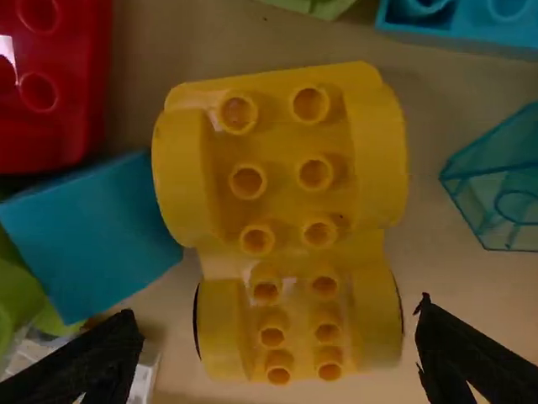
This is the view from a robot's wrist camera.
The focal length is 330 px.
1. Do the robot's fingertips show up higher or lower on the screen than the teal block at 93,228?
Lower.
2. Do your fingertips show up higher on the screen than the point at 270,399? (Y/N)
Y.
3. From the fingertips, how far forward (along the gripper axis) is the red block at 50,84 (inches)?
0.4
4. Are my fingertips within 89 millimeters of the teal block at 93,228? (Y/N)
Y.
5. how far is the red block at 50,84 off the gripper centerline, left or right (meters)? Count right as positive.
-0.053
